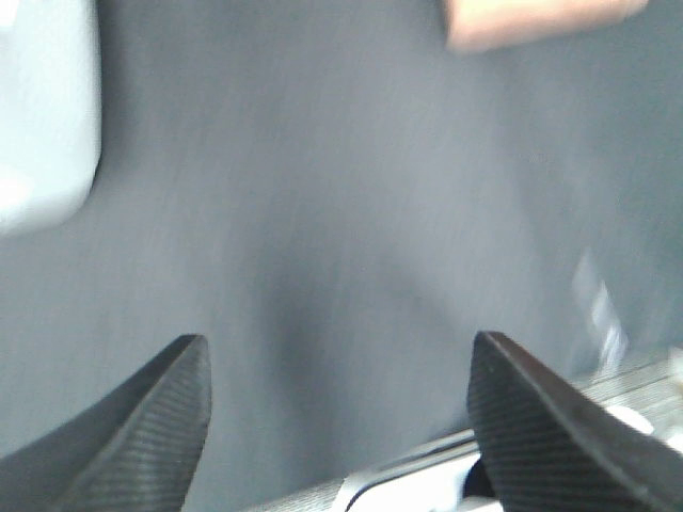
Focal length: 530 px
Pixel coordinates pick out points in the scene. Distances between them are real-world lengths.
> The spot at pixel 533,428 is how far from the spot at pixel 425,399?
around 12.2 inches
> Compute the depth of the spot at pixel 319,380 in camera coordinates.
around 14.8 inches
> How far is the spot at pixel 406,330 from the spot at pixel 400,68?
around 8.3 inches
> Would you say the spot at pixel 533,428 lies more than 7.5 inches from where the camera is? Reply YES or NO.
NO
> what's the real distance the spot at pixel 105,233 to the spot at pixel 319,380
around 7.3 inches
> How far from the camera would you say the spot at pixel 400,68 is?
around 17.0 inches
